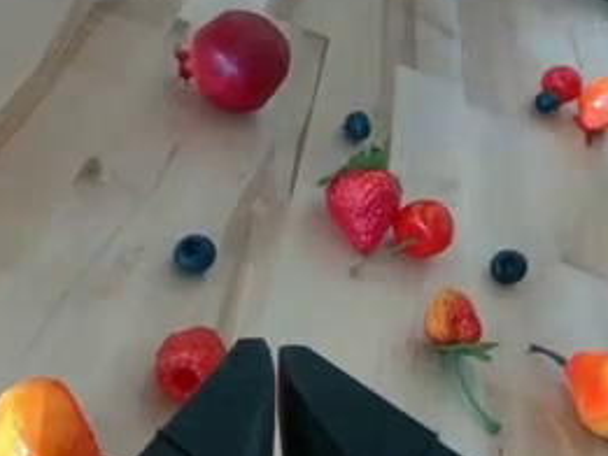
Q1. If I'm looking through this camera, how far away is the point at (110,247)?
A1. It's 29.2 centimetres away.

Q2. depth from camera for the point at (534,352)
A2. The depth is 33.5 centimetres.

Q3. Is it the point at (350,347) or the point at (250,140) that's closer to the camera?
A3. The closer one is the point at (350,347).

